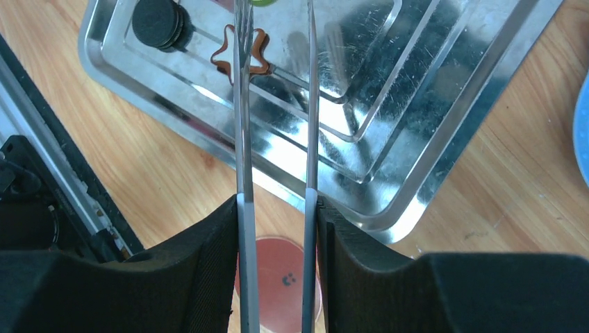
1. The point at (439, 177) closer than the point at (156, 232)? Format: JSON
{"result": true}
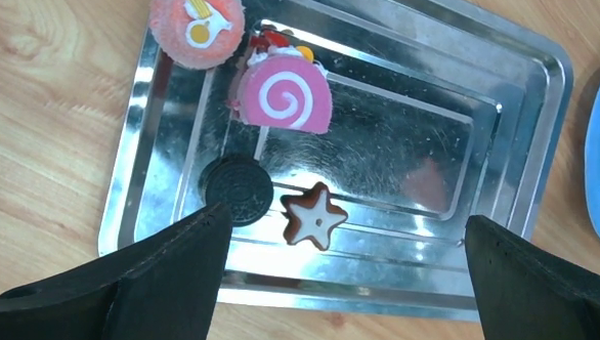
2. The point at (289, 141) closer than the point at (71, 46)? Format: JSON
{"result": false}
